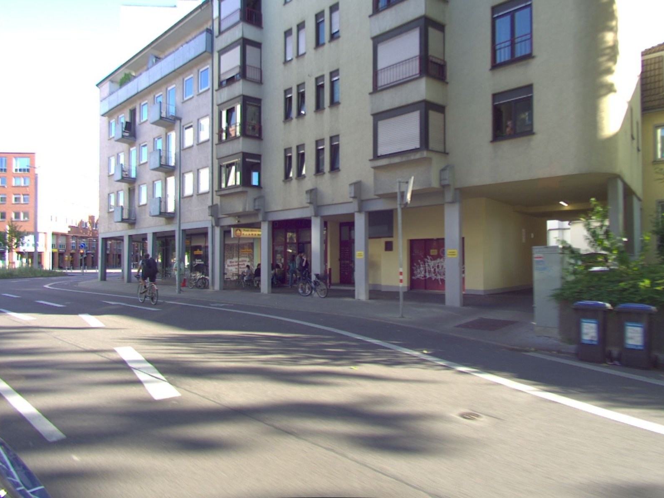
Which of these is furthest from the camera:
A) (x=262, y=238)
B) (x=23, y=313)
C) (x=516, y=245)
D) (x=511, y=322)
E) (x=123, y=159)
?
(x=123, y=159)

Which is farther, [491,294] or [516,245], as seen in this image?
[516,245]

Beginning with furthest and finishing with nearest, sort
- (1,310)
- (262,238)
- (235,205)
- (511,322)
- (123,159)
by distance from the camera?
(123,159), (262,238), (235,205), (1,310), (511,322)

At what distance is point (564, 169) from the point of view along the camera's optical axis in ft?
36.7

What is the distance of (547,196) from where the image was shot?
14669 millimetres

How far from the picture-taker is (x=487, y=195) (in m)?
14.4

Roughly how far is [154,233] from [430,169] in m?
20.3

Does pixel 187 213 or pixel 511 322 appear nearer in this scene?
pixel 511 322

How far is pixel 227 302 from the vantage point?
55.9 feet

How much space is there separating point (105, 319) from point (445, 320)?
9.08 metres

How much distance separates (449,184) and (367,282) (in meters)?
4.78

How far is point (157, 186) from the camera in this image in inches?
1086

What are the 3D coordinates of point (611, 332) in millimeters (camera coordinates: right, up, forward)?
(4377, -1267, 6522)

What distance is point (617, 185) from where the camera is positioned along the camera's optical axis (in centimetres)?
1137

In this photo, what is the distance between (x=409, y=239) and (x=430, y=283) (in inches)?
76.1

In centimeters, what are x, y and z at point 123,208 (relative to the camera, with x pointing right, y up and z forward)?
(-1523, 286, 3017)

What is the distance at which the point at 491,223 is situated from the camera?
15.5 metres

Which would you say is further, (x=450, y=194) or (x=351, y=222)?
(x=351, y=222)

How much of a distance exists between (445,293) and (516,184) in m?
5.43

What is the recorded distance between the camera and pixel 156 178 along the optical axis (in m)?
26.9

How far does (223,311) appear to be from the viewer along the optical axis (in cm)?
1356

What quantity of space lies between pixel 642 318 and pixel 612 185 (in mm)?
8130

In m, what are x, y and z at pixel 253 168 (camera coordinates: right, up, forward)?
(-4.15, 4.15, 21.93)
